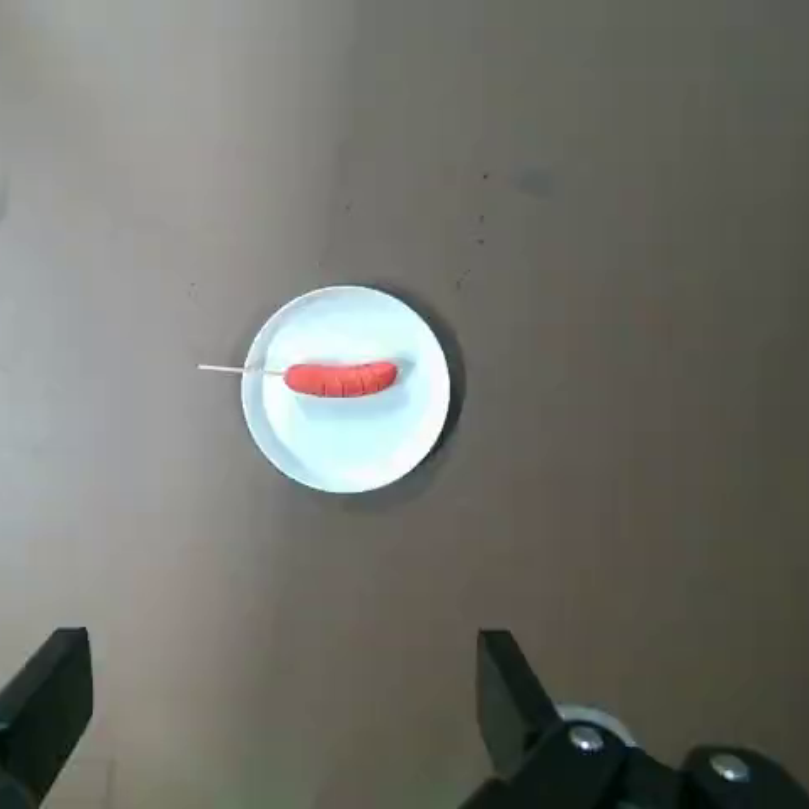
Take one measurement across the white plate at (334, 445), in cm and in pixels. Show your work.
Physical size ≈ 18.3 cm
Opposite edges: (345, 287), (345, 491)
Apparent size = 491 - 287 = 204 px
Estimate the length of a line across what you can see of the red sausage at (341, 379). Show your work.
Physical size ≈ 9.5 cm
Opposite edges: (285, 382), (395, 378)
Apparent size = √((395 - 285)² + (382 - 378)²) = 110 px
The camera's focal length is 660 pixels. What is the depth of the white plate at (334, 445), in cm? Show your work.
Depth = focal length × physical size / apparent size = 660 × 18.3 / 204 = 59.2 cm
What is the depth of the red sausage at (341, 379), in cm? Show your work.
Depth = focal length × physical size / apparent size = 660 × 9.5 / 110 = 57.0 cm
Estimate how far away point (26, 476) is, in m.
0.619
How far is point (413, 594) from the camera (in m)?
0.617
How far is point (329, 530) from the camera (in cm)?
61.3
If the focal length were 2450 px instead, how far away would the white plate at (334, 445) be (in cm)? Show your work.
Depth = focal length × physical size / apparent size = 2450 × 18.3 / 204 = 219.8 cm
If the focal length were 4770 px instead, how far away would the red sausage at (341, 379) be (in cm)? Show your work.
Depth = focal length × physical size / apparent size = 4770 × 9.5 / 110 = 412.0 cm
